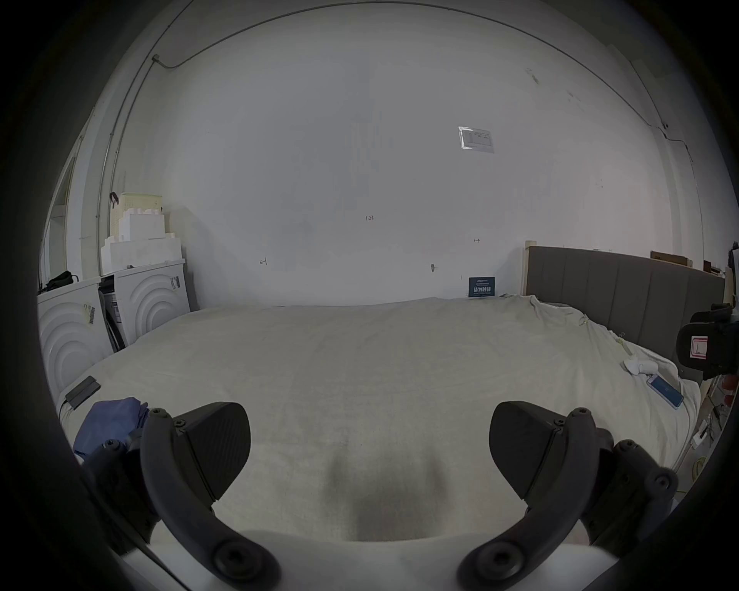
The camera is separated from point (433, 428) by 321 millimetres.
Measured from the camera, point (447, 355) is 551 millimetres away.
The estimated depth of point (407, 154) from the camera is 1024 millimetres.
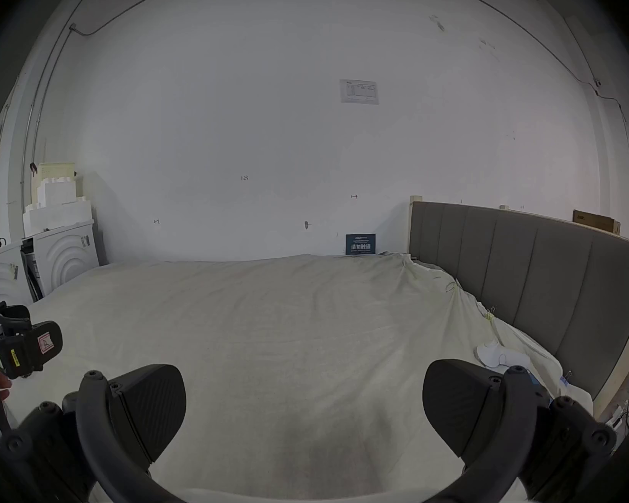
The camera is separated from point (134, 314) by 519 millimetres.
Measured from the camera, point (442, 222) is 780 millimetres away.
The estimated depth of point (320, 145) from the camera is 1098 millimetres.
